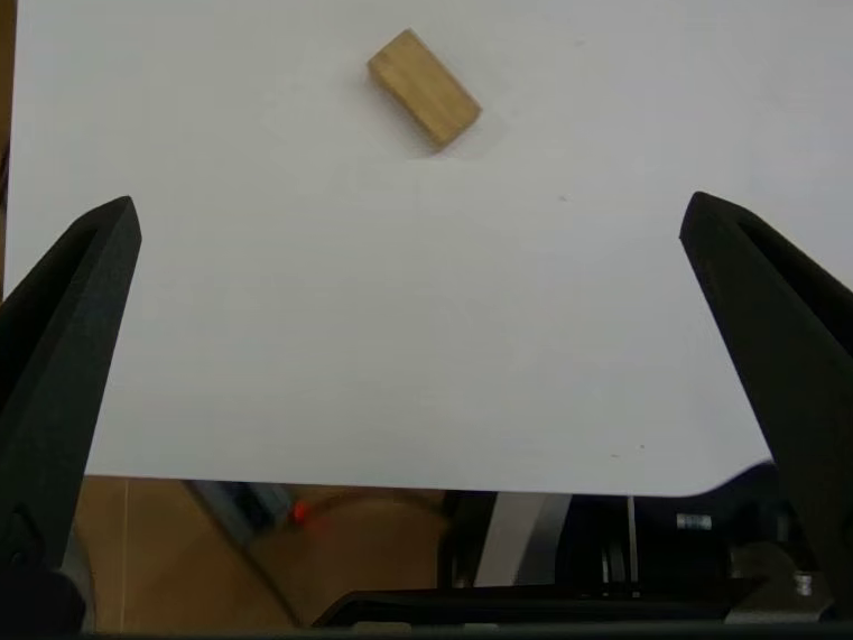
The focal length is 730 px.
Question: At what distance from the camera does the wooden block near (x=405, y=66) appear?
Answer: The wooden block near (x=405, y=66) sits about 0.383 m away.

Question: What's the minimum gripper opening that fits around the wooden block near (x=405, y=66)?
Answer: That'd be about 0.029 m.

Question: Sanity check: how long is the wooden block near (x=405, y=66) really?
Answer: around 0.061 m

